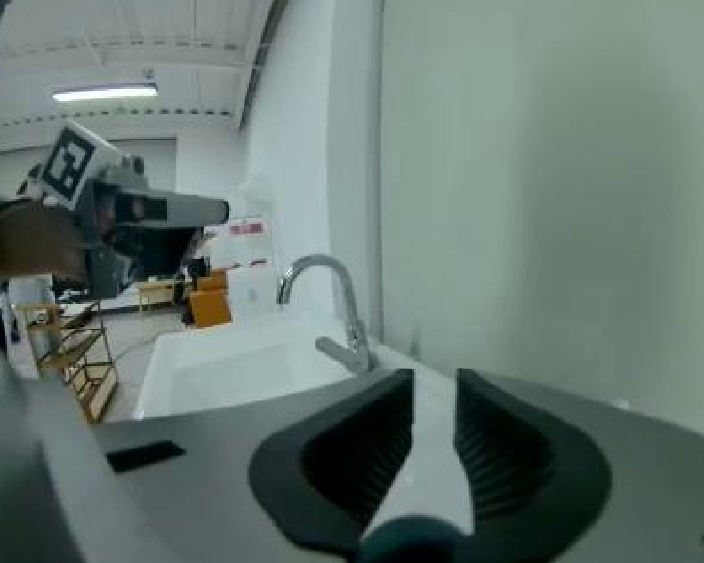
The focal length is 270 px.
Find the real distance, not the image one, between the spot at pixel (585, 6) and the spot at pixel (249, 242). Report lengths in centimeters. 180.0 cm.
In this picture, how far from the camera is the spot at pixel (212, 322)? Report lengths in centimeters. 265.7 cm.
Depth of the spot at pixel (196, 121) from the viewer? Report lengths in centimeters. 382.9 cm.
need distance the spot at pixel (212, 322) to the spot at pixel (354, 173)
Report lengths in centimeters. 243.6 cm.
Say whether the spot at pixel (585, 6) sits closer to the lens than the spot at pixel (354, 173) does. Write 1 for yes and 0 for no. 1
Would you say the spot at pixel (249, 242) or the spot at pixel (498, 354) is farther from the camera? The spot at pixel (249, 242).
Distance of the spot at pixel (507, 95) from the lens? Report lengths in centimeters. 35.8 cm.
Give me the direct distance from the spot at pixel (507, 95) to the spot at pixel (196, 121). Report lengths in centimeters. 499.3 cm.
